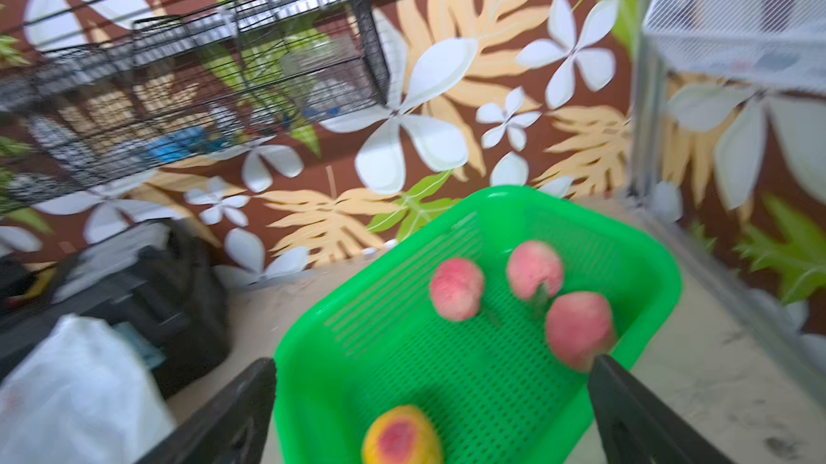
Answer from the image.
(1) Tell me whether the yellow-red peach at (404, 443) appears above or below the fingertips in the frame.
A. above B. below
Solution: B
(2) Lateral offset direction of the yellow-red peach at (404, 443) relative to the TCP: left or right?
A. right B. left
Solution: B
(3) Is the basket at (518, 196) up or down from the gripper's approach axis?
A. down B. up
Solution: A
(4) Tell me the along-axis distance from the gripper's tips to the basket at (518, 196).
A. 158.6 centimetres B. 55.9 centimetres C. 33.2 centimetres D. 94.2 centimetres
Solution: C
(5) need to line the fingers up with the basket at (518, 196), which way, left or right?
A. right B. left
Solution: A
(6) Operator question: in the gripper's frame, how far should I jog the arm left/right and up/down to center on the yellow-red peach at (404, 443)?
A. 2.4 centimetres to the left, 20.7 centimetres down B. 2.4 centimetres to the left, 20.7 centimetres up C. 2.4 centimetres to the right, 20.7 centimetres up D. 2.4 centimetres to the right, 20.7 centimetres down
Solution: A
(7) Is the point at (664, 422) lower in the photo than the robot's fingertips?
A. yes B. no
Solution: A
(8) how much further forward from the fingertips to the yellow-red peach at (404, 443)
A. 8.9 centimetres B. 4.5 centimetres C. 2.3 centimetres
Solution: A
